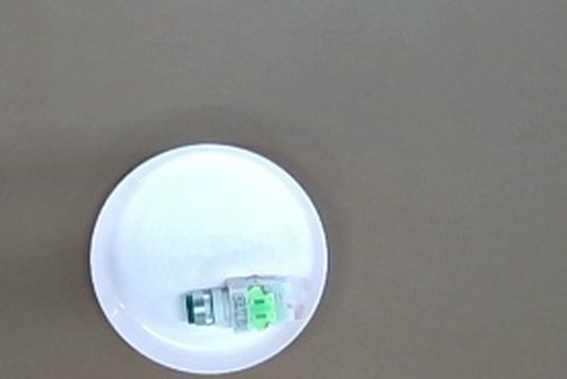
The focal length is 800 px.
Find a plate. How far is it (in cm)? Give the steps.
Pixel: (207, 214)
Edges: (91, 259), (326, 259)
Size in the image = 326 - 91 = 235 px
Real size: about 18.4 cm
Distance from the camera = focal length * real size / size in the image = 800 * 18.4 / 235 = 62.6 cm
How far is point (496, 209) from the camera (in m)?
0.62
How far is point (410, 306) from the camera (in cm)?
63.5
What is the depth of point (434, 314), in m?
0.64
